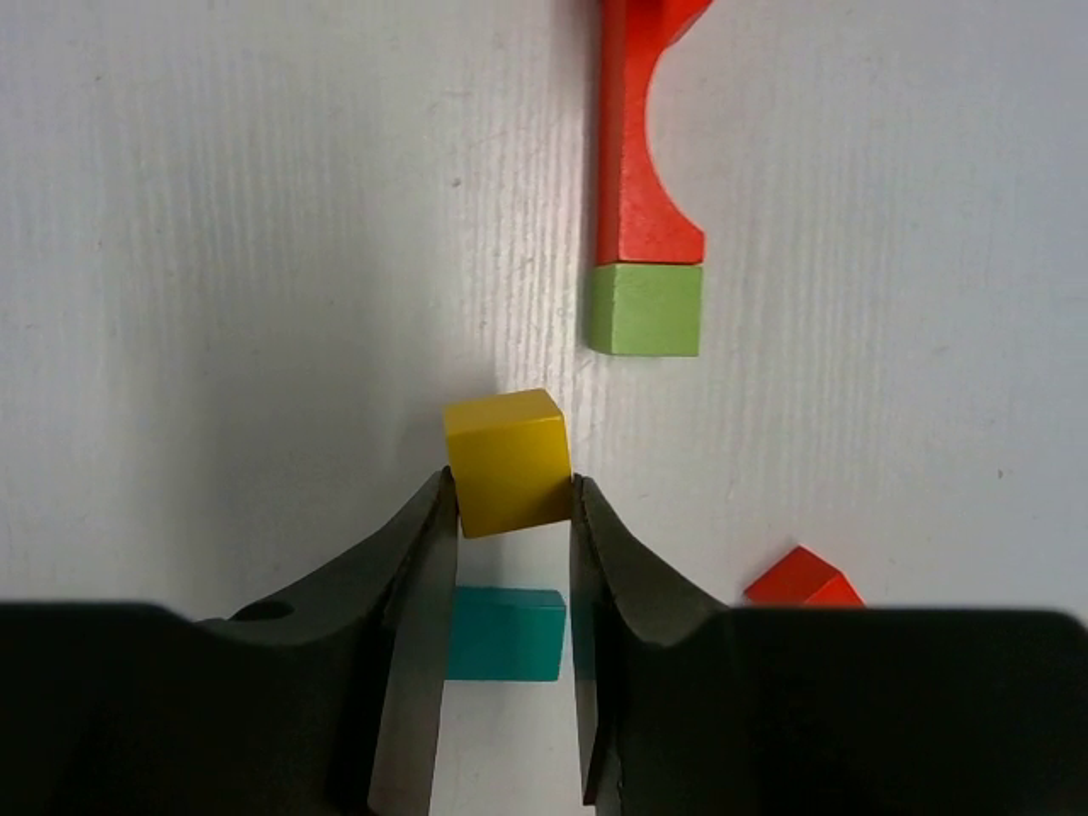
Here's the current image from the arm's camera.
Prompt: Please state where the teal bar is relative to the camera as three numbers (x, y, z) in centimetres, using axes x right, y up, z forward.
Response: (-1.1, -6.3, 19.9)

